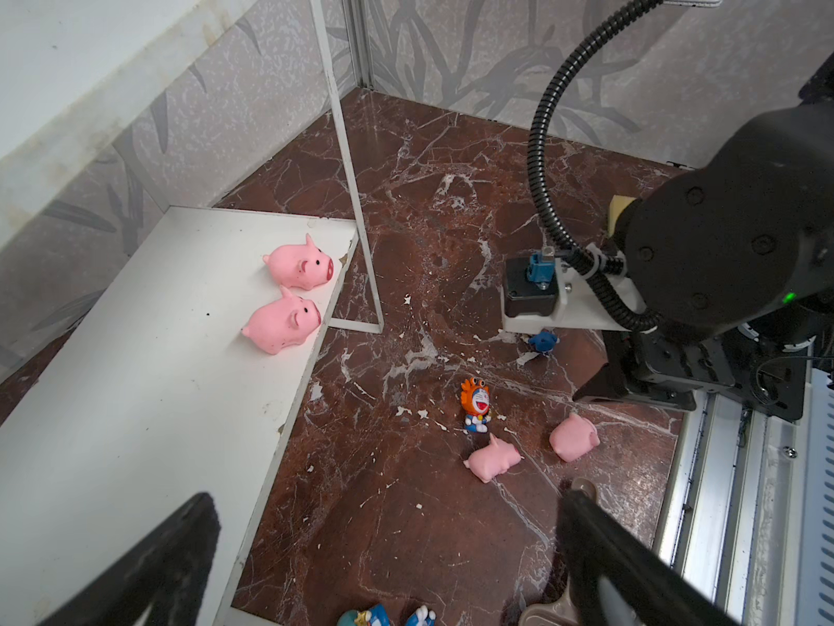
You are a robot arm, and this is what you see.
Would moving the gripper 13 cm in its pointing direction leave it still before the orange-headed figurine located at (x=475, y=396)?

Yep

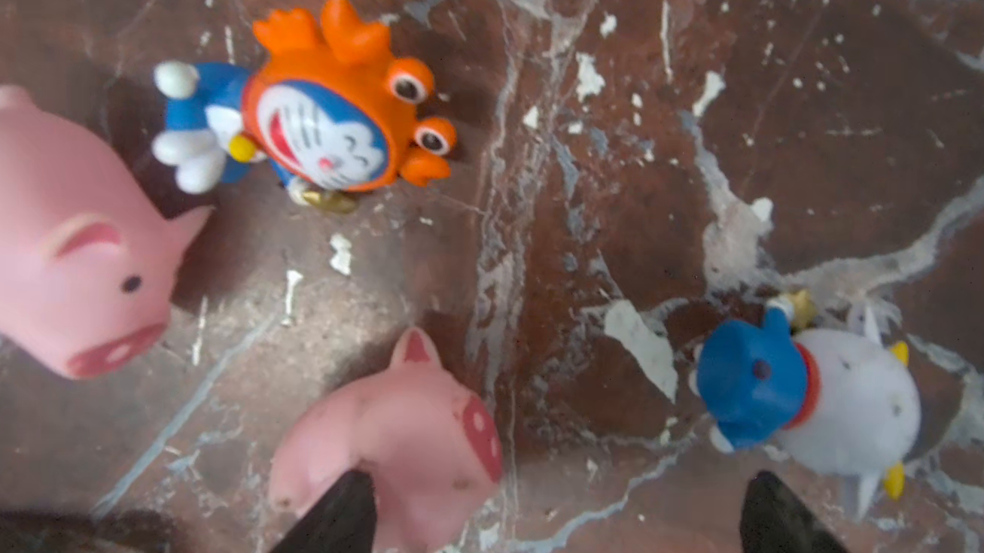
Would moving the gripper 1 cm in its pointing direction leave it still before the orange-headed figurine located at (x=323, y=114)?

Yep

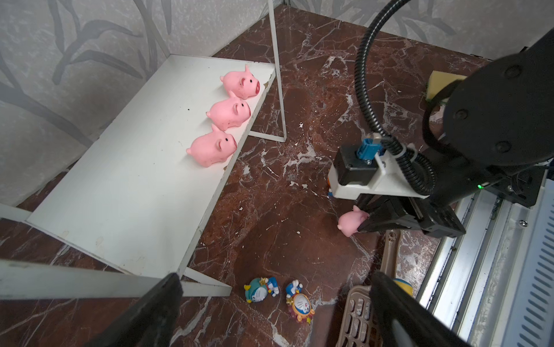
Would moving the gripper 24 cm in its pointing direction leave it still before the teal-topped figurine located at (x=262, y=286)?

Nope

